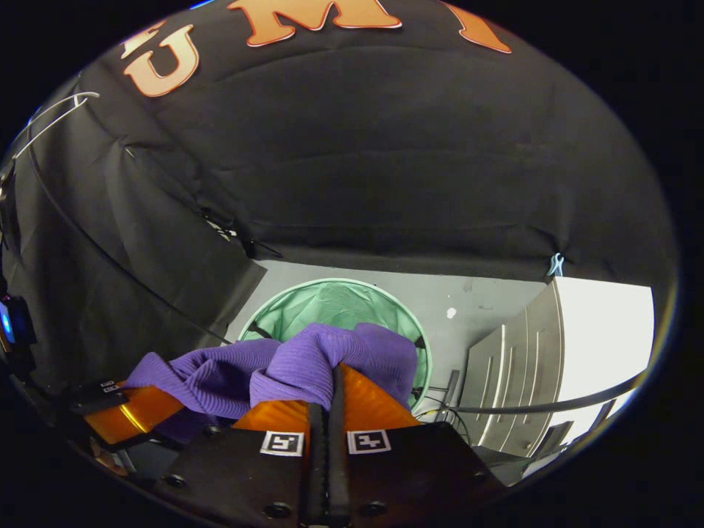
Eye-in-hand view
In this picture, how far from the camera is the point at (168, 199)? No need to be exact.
69cm.

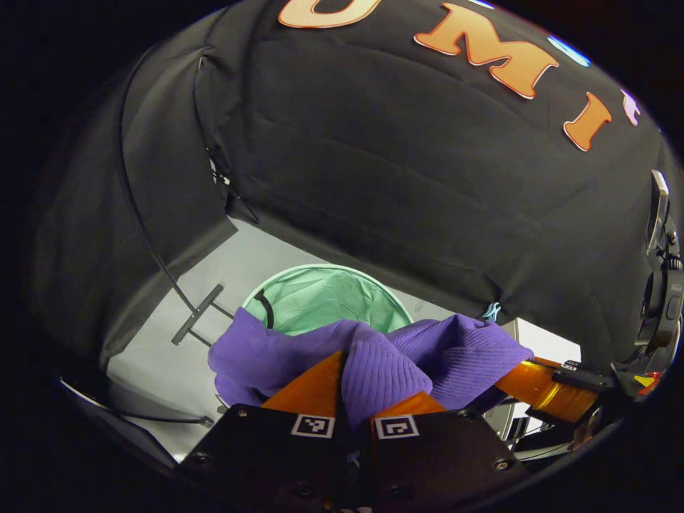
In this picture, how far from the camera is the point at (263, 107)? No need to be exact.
47cm.

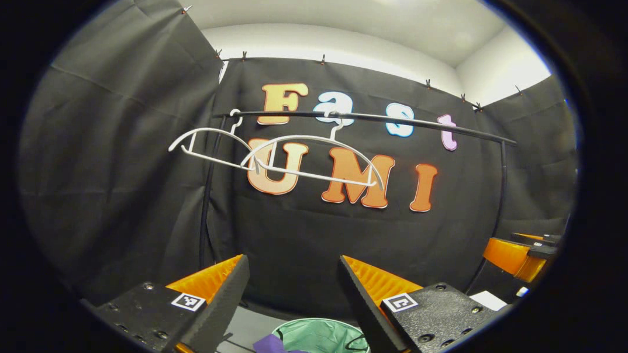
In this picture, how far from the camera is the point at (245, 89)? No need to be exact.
102cm.

